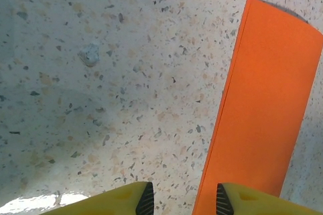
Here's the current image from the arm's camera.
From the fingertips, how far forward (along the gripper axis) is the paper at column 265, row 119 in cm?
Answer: 9.4cm
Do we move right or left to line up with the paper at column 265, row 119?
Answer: right
